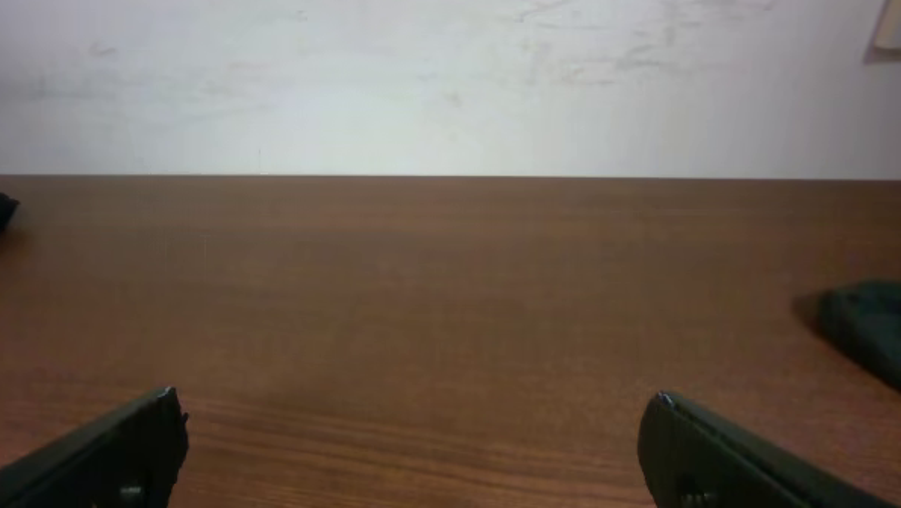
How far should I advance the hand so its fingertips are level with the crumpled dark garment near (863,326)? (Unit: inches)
Roughly 7.6 in.

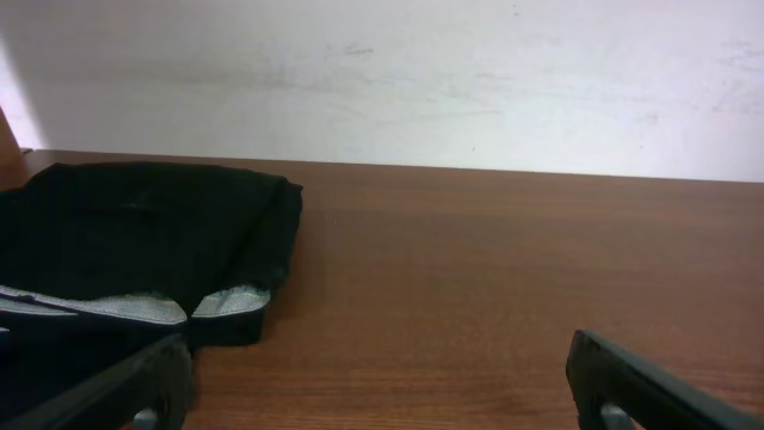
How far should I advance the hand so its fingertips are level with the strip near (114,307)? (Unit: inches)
Roughly 5.4 in.

